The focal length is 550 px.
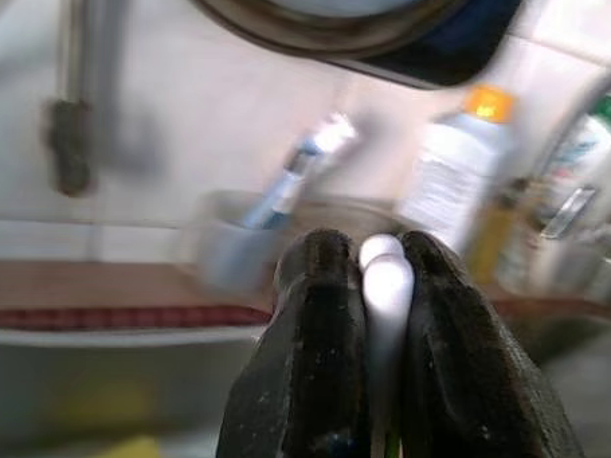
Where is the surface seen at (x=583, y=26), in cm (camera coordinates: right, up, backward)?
(29.4, 21.5, -54.7)

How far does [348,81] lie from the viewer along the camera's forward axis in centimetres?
47.9

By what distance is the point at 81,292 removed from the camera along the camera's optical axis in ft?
1.444

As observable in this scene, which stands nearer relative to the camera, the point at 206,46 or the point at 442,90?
the point at 206,46

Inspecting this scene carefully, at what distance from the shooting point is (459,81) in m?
0.477

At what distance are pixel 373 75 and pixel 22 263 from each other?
1.112ft

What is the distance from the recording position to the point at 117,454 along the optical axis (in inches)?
18.29

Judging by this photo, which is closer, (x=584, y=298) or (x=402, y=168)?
(x=402, y=168)

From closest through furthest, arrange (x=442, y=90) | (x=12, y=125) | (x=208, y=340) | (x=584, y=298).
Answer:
(x=12, y=125), (x=208, y=340), (x=442, y=90), (x=584, y=298)

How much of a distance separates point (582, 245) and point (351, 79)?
0.367 metres

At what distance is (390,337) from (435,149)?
16.69 inches

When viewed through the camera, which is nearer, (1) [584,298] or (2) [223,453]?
(2) [223,453]

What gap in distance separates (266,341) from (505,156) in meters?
0.445

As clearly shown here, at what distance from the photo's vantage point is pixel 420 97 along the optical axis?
0.516 m

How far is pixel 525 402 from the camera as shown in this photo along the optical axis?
0.062m

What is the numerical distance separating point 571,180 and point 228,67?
39.1cm

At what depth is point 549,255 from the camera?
0.616 metres

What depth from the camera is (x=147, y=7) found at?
38.6cm

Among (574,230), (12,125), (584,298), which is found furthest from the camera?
(584,298)

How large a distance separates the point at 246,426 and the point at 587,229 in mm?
668

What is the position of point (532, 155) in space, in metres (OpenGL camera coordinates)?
(0.264, 0.086, -0.610)

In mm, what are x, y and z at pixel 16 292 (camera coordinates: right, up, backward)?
(-221, -48, -421)

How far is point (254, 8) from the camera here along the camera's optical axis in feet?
1.186
